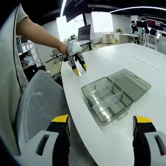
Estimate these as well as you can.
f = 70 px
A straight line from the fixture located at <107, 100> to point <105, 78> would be 11.6 centimetres long.
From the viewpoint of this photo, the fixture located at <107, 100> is 20.7 centimetres away.
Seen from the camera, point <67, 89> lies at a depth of 37.8 centimetres.
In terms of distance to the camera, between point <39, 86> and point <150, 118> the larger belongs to point <39, 86>.
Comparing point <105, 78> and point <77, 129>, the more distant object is point <105, 78>.
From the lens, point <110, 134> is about 16.4 centimetres away.
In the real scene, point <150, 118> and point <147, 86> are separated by 13.2 centimetres, point to point.
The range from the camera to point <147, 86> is 20.4 centimetres.
